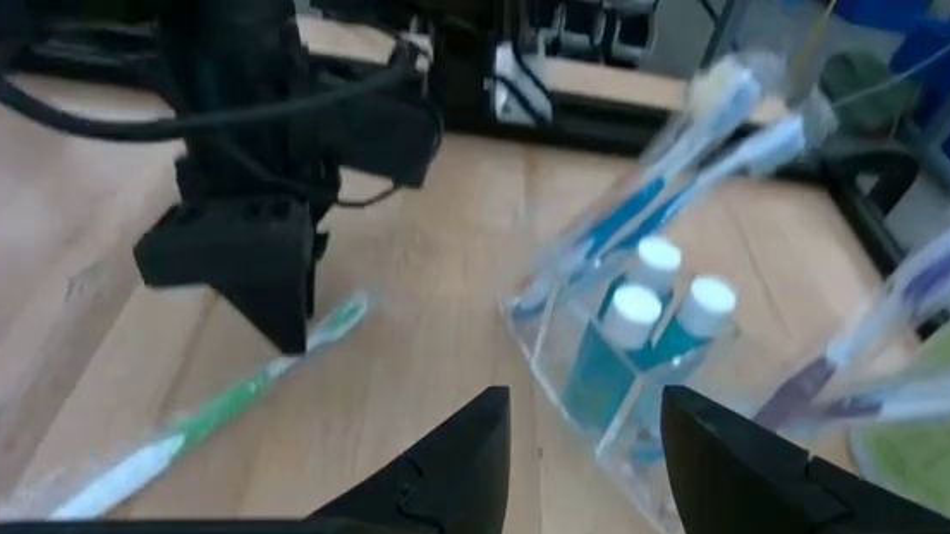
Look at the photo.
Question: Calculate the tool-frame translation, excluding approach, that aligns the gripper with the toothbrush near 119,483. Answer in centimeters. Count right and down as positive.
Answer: [-19.4, 10.1]

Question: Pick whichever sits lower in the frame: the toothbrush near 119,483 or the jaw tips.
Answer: the toothbrush near 119,483

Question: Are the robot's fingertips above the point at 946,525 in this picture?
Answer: yes

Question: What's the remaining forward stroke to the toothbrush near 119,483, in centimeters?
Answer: 10.5

